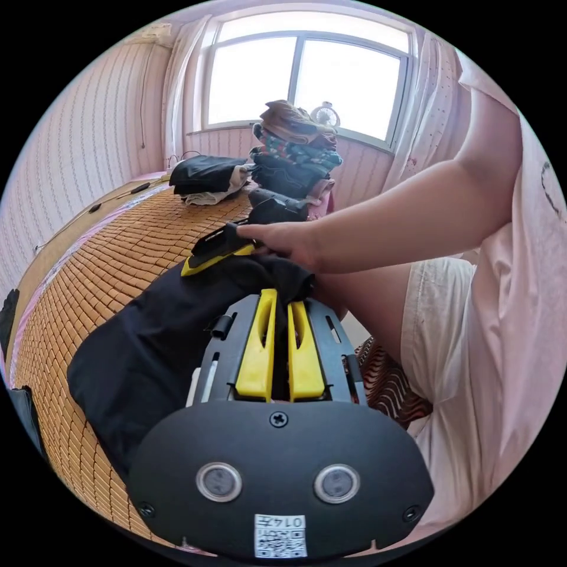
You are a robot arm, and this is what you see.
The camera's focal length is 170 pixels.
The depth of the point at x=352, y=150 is 127.4 centimeters.
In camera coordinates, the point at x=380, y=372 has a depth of 30.2 centimeters.
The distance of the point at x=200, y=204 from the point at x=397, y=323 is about 82.3 centimeters.
